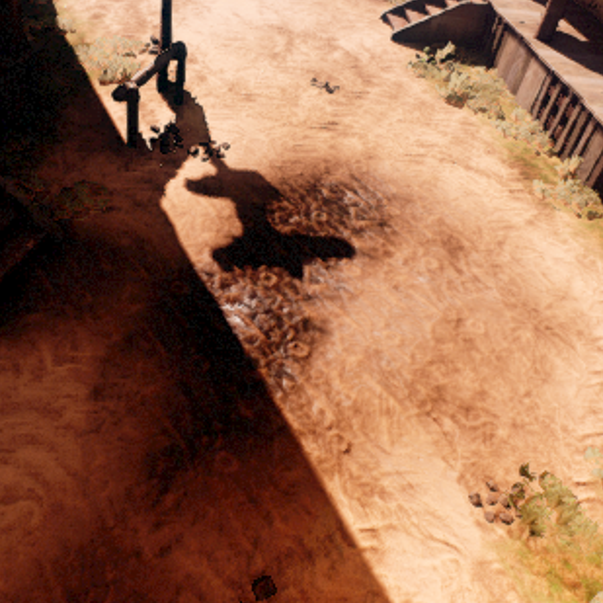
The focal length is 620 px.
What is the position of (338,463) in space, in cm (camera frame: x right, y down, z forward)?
(26, 128, 541)

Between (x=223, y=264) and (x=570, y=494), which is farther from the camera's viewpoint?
(x=223, y=264)

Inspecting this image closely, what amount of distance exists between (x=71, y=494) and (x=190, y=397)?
127 centimetres

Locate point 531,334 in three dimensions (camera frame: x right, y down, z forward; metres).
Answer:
(2.33, 0.28, 6.95)

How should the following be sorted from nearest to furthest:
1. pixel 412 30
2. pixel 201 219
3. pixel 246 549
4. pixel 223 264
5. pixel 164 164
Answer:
pixel 246 549, pixel 223 264, pixel 201 219, pixel 164 164, pixel 412 30

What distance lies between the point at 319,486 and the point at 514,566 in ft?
4.87

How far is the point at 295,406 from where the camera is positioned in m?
5.71

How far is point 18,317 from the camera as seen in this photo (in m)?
5.73

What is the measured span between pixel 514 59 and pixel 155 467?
980 centimetres

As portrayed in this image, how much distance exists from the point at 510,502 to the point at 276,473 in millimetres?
1843

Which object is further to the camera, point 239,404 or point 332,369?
point 332,369

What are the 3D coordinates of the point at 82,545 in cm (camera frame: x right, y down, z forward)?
(-156, 169, 451)

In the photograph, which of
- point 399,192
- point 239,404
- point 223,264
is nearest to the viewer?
point 239,404

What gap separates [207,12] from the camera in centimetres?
1201

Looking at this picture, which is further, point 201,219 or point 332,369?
point 201,219

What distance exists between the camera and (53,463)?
4.85 meters

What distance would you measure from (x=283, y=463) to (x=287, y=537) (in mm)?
591

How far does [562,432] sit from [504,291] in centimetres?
178

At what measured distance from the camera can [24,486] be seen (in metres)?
4.67

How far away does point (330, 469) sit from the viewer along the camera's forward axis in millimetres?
5350

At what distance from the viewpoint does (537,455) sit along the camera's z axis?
19.3 feet

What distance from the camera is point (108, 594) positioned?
4.34 metres

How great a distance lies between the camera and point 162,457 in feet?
16.7
